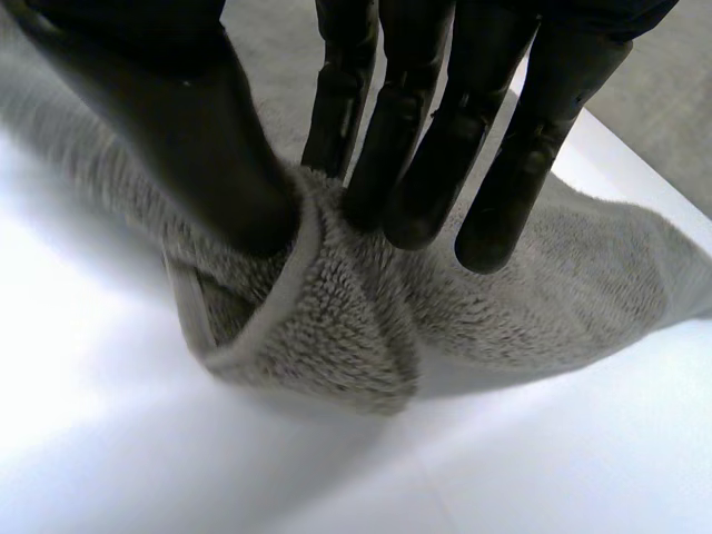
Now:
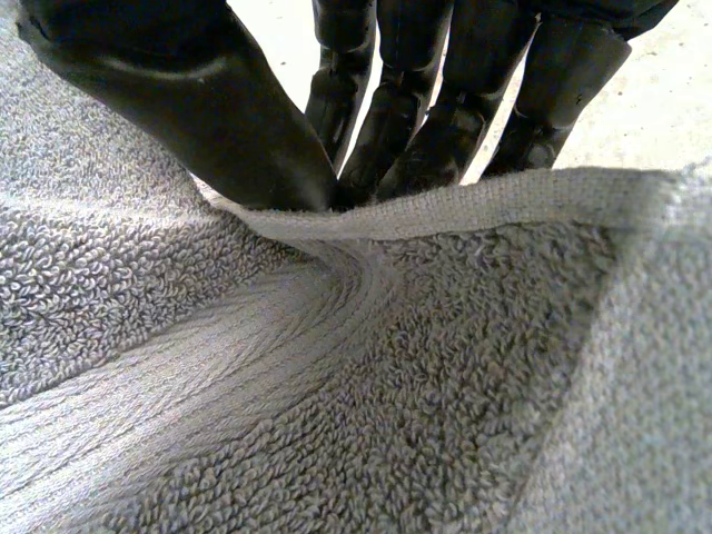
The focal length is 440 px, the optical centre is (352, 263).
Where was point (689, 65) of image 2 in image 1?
out of view
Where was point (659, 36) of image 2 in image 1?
out of view
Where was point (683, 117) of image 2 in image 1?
out of view
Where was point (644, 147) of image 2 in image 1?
out of view
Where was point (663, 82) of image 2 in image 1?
out of view
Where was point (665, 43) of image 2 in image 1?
out of view
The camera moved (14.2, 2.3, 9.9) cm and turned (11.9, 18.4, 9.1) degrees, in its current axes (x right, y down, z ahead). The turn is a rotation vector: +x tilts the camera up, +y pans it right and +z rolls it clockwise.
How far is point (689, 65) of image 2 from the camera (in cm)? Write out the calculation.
In image 1: out of view, so can't triangulate
Depth: about 37.5 cm
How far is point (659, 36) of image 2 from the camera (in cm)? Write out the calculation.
In image 1: out of view, so can't triangulate
Depth: about 38.5 cm
